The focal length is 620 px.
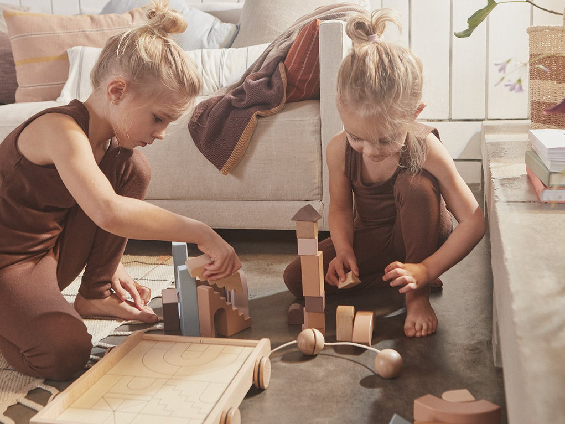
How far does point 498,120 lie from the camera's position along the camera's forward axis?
9.08 feet

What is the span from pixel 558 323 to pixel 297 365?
638 mm

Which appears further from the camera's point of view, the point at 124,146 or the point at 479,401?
the point at 124,146

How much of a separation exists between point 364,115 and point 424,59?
178cm

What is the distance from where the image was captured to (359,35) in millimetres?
1296

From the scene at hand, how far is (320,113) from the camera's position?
1739 mm

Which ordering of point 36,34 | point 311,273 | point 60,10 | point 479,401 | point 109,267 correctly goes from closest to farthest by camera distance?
1. point 479,401
2. point 311,273
3. point 109,267
4. point 36,34
5. point 60,10

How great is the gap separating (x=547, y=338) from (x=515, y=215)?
42cm

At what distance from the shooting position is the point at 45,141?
1.18 m

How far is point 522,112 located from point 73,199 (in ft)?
7.01

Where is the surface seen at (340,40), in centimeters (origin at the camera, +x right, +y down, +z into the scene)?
(15, -46, 163)

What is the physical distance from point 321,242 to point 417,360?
44 cm

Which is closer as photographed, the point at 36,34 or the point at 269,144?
the point at 269,144

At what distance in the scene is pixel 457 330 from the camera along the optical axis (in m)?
1.22

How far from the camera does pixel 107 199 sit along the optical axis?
43.7 inches

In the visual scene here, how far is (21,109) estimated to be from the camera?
6.84 ft

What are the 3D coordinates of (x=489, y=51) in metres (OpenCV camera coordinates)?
(0.92, -0.71, 2.71)

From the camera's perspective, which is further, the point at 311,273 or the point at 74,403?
the point at 311,273

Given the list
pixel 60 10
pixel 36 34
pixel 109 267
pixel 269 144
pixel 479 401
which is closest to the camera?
pixel 479 401

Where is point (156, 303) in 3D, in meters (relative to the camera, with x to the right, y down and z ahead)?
(-0.30, 0.21, 1.47)

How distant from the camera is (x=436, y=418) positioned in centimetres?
87

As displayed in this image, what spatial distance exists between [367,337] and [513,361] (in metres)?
0.64

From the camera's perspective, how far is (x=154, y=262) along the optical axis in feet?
5.82
